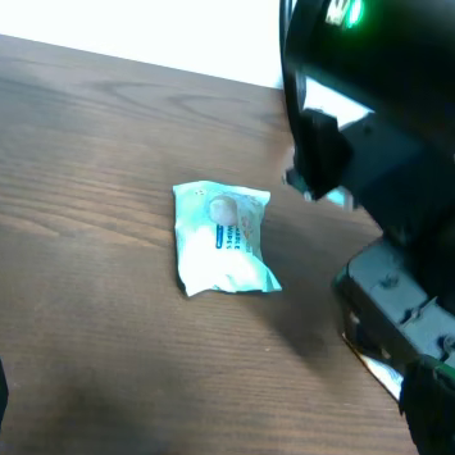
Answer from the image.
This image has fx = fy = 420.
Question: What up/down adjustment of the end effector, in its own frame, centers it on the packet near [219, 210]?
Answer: down 0.053 metres

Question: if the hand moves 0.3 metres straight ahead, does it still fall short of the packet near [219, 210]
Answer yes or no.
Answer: no

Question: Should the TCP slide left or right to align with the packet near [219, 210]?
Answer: right

